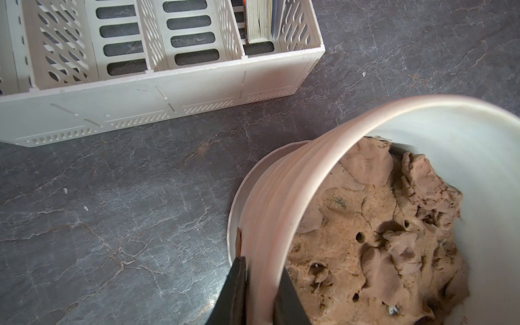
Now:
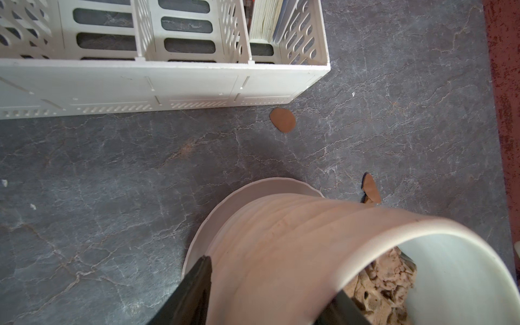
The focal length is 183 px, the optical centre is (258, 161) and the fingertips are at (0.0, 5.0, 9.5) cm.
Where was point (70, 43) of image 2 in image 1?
[102, 73]
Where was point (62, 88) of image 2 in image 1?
[96, 107]
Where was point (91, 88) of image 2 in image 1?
[117, 103]
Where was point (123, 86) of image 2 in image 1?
[141, 98]
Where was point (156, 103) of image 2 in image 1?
[171, 111]
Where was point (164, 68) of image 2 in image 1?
[169, 76]
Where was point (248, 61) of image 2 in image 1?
[242, 56]
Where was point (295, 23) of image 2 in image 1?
[289, 15]
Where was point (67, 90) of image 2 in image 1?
[100, 108]
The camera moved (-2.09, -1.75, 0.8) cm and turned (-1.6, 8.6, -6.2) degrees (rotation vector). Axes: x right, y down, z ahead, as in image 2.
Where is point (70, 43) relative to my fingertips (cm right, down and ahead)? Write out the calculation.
In image 1: (102, 73)
Lens distortion: small
Without the rotation = (102, 73) rotated by (1.6, -8.6, 6.2) degrees = (57, 31)
Shift in x = 57 - 70 = -13 px
Pixels from centre = 57 - 258 = -201 px
Depth = (focal length * move right - pixels from centre * move ahead) / shift = (183 * (-2.09) - (-201) * 0.8) / (-13) = (-382.47 - (-160.8)) / (-13) = -221.67 / (-13) = 17.1 cm
Right of the camera: about -17.7 cm
Down from the camera: about -10.5 cm
Offset = (right, down, depth) - fingertips = (-17.7, -10.5, 17.1) - (0.0, 5.0, 9.5) = (-17.7, -15.5, 7.6) cm
Would closing now pinch that exact spot? no
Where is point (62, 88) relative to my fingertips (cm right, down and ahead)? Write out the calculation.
In image 1: (96, 107)
Lens distortion: small
Without the rotation = (96, 107) rotated by (1.6, -8.6, 6.2) degrees = (46, 70)
Shift in y = 70 - 88 = -18 px
Pixels from centre = 70 - 161 = -91 px
Depth = (focal length * move down - pixels from centre * move ahead) / shift = (183 * (-1.75) - (-91) * 0.8) / (-18) = (-320.25 - (-72.8)) / (-18) = -247.45 / (-18) = 13.7 cm
Right of the camera: about -14.8 cm
Down from the camera: about -5.1 cm
Offset = (right, down, depth) - fingertips = (-14.8, -5.1, 13.7) - (0.0, 5.0, 9.5) = (-14.8, -10.1, 4.2) cm
Would closing now pinch that exact spot? no
